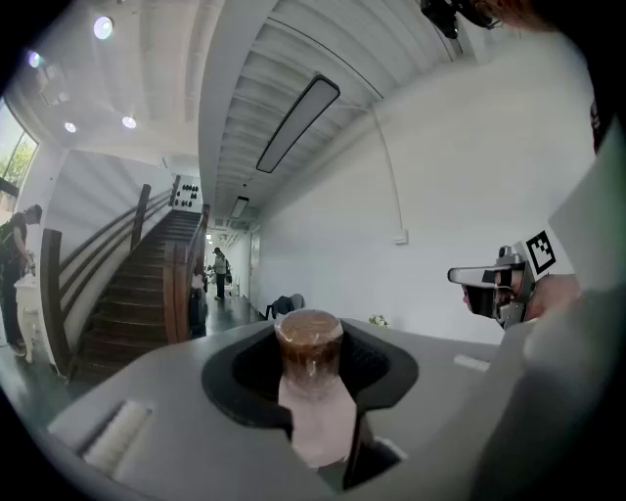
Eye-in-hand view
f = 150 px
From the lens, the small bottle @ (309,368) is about 3in away.
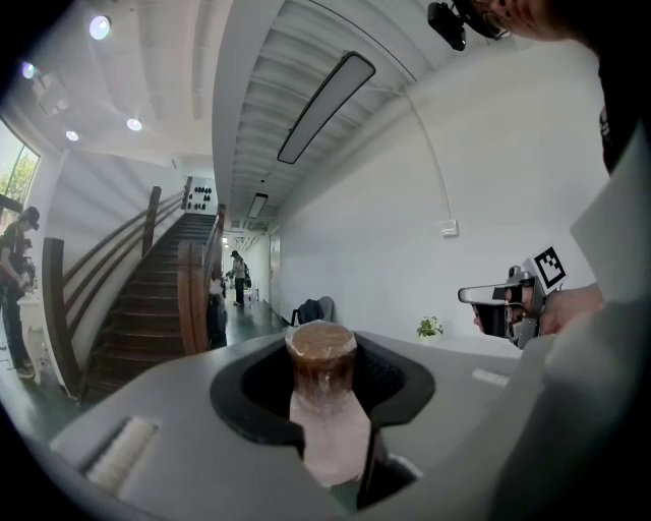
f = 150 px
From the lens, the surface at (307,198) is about 91in away.
